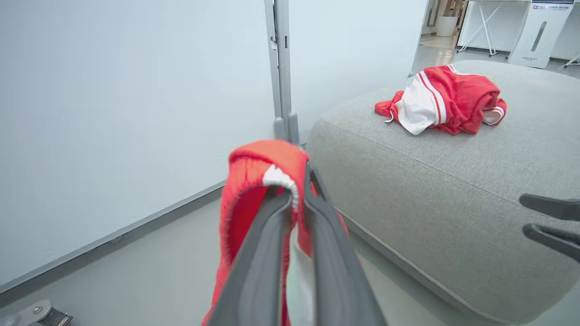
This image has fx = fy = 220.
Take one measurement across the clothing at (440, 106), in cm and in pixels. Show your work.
Physical size ≈ 13.1 cm
Edge pixels: (440, 66), (440, 130)
Size in the image = 130 − 66 = 64 px
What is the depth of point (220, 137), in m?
0.69
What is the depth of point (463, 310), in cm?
40.9
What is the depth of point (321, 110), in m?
0.95
